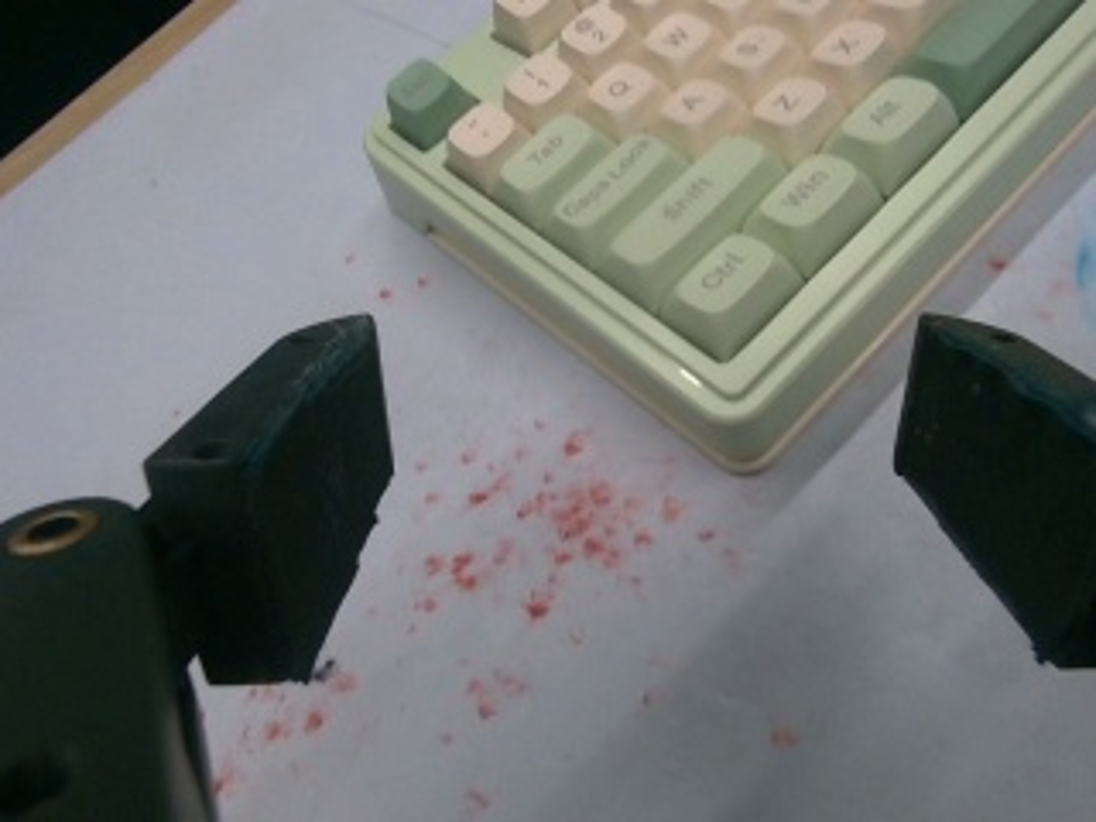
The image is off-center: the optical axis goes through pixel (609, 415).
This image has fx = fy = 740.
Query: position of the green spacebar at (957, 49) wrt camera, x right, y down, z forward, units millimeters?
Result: (69, -73, 146)
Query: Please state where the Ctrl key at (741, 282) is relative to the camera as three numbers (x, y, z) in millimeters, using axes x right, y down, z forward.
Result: (24, -24, 136)
